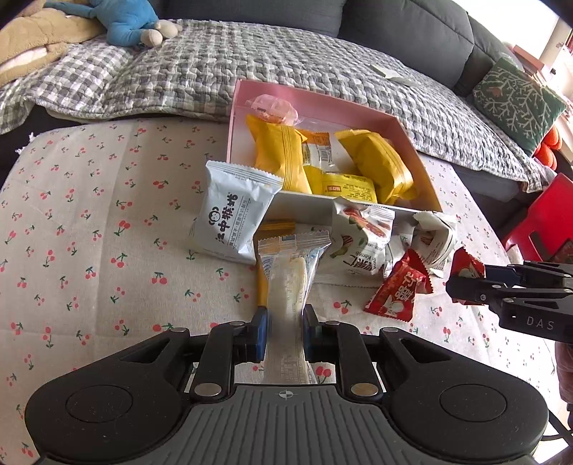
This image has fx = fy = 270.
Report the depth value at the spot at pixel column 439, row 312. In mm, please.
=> 249
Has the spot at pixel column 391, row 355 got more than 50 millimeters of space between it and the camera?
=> Yes
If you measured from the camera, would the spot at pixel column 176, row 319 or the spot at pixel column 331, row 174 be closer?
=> spot at pixel column 176, row 319
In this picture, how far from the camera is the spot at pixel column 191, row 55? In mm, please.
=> 330
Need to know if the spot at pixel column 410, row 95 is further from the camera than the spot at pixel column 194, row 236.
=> Yes
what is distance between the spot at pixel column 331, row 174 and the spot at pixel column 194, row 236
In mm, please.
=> 154
